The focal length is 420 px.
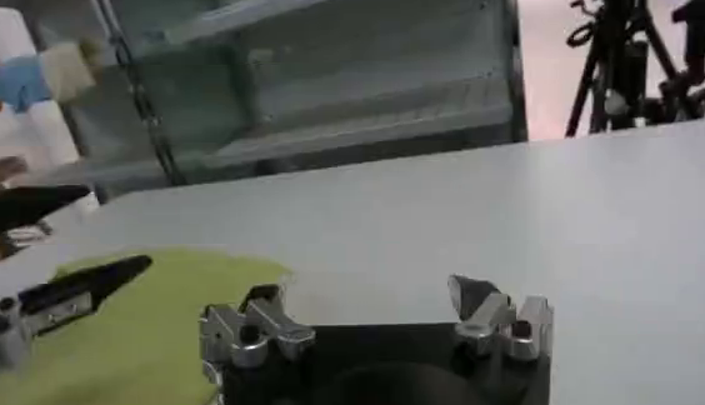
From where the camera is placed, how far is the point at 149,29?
1159mm

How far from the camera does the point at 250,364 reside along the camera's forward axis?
138 millimetres

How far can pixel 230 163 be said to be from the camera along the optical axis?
1265mm

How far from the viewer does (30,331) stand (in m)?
0.22

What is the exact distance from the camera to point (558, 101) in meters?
1.28

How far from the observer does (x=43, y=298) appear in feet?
0.76

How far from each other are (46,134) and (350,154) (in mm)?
1837

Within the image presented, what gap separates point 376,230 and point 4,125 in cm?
277.8

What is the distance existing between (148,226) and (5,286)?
7.25 inches

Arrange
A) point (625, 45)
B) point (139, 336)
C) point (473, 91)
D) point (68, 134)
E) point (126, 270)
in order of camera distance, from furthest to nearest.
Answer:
point (68, 134)
point (473, 91)
point (625, 45)
point (139, 336)
point (126, 270)

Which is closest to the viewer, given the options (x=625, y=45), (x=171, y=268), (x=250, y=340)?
(x=250, y=340)

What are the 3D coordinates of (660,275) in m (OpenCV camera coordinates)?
(0.207, 0.049, 0.270)

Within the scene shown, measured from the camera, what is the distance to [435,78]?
4.352 feet

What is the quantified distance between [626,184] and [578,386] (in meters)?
0.25

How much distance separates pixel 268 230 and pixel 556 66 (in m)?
1.10

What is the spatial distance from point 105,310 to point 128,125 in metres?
1.61

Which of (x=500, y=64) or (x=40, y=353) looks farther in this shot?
(x=500, y=64)

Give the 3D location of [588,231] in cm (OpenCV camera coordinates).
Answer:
(19.5, 2.4, 33.5)

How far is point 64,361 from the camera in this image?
352 mm

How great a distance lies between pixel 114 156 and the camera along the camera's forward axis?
171.3cm

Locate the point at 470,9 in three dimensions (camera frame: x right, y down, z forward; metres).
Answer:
(0.350, -0.571, 1.211)

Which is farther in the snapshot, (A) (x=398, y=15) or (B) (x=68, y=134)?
(B) (x=68, y=134)

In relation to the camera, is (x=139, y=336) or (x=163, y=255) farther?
(x=163, y=255)
